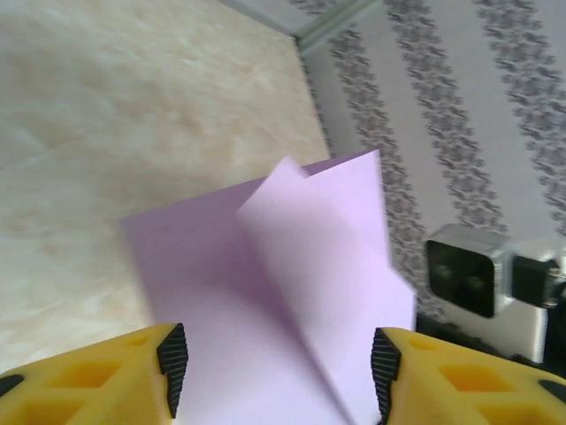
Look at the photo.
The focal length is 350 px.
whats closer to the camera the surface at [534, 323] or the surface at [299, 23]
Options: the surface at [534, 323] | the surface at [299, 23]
the surface at [534, 323]
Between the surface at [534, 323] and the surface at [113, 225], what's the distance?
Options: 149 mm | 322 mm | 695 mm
322 mm
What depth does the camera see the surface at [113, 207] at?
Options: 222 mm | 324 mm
324 mm
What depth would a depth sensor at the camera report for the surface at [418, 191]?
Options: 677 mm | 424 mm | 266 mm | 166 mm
677 mm
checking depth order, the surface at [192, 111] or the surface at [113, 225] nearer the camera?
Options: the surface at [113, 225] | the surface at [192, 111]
the surface at [113, 225]
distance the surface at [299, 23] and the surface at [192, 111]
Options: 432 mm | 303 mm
432 mm
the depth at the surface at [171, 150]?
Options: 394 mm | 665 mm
394 mm
